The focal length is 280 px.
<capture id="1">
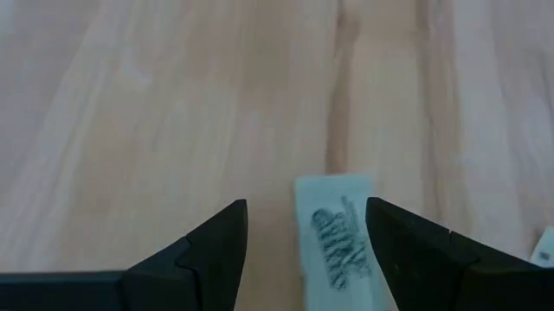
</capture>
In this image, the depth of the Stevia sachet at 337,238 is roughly 121 mm.
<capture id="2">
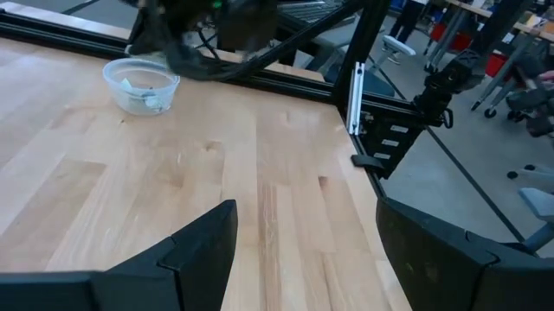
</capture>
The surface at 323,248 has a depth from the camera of 326 mm.
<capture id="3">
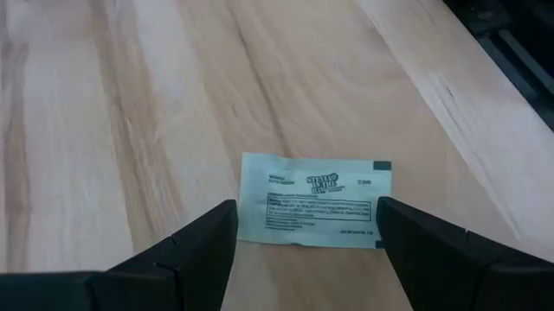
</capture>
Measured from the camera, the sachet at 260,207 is 109 mm away.
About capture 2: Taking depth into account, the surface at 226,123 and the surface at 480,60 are 500 mm apart.
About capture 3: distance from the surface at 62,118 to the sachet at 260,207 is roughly 98 mm
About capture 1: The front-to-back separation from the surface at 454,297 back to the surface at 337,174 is 71 mm.
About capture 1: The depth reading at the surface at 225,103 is 142 mm.
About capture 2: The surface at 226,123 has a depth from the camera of 469 mm.
